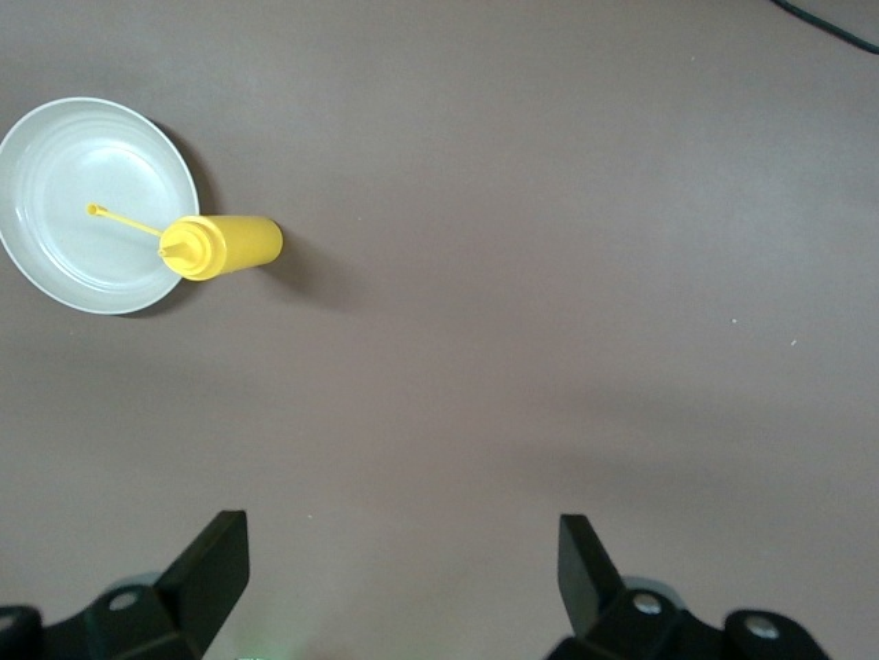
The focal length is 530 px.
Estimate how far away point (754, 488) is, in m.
0.557
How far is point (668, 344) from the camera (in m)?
0.530
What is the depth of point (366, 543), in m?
0.582
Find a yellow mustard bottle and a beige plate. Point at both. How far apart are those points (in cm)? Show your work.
Yellow mustard bottle: at (227, 244), depth: about 39.3 cm
Beige plate: at (78, 205), depth: about 51.5 cm
Gap in the image plane: about 20.5 cm
Depth gap = 51.5 - 39.3 = 12.2 cm
Total distance = sqrt(gap in the image plane^2 + depth gap^2) = sqrt(20.5^2 + 12.2^2) = 23.9 cm
